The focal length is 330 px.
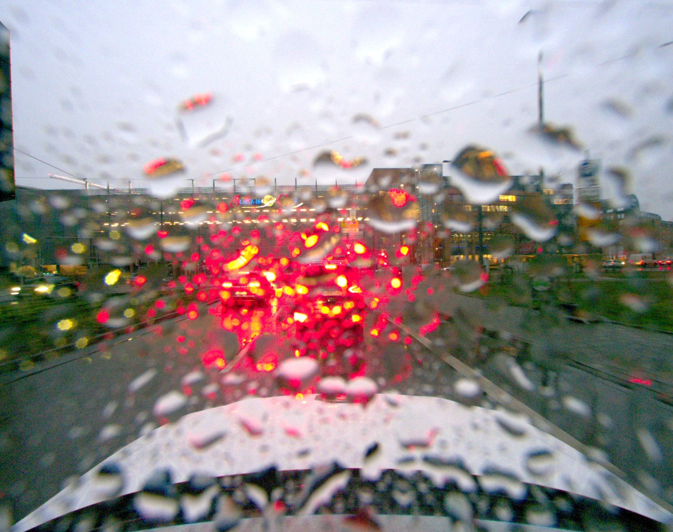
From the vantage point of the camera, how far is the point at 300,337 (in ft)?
26.2

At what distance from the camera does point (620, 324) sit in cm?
735

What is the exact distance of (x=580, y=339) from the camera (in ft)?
20.2

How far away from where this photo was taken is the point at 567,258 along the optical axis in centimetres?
796

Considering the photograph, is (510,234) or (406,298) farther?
(406,298)

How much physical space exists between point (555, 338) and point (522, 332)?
0.74 meters

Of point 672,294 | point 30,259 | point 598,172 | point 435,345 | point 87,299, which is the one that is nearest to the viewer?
point 435,345

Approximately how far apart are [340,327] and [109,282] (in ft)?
207

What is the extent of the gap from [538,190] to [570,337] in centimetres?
373

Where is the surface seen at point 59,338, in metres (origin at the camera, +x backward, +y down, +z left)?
(-7.03, 1.54, 5.96)

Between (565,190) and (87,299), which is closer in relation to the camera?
(565,190)

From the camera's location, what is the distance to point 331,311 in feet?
26.8

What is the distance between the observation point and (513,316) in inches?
351

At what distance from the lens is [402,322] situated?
945 cm

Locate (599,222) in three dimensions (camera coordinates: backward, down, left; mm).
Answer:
(-7730, -1007, -6203)

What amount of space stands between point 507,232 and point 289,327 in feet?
20.0

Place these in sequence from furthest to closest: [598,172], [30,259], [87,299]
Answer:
[30,259]
[87,299]
[598,172]

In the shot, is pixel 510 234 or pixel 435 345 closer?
pixel 435 345

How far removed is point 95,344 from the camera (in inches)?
277

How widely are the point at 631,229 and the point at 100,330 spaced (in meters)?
12.5

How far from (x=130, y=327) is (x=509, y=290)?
15551mm

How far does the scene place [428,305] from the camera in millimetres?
12511

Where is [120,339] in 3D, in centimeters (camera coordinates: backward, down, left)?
(-762, 170, 502)
